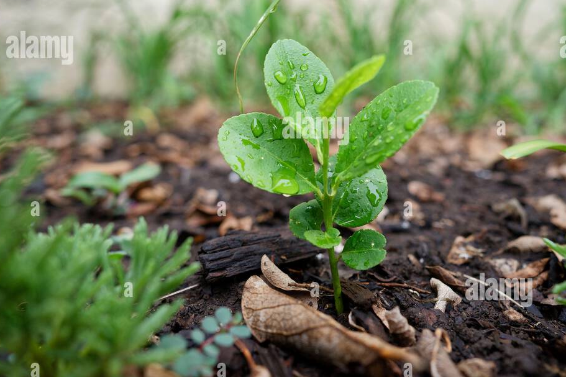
the green stem near <329, 227> length: 6 centimeters
estimated width of the small sprout near <337, 174>: 7 centimeters
far object the bark piece vs the green stem near <329, 227>: the bark piece
